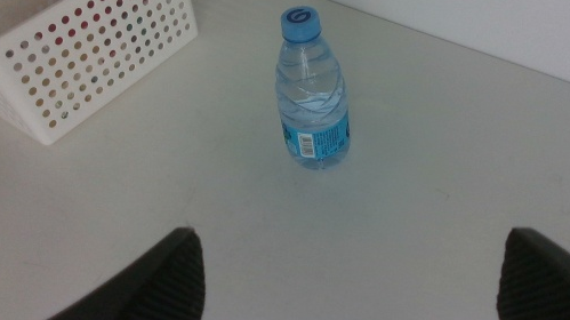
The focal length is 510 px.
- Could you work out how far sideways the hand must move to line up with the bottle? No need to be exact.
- 0.02 m left
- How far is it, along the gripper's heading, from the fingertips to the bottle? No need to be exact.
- 0.33 m
